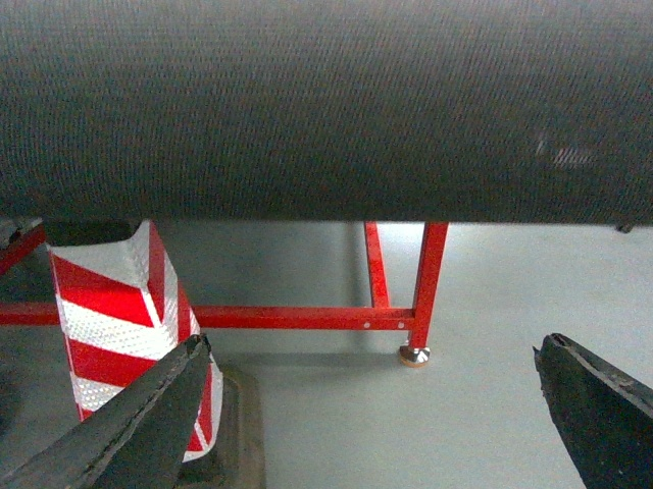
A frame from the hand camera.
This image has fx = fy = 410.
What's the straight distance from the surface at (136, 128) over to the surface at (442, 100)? 9.0 centimetres
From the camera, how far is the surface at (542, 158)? 12.7 centimetres
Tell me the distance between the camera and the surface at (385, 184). 13.0 centimetres
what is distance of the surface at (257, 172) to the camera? 12.6 centimetres
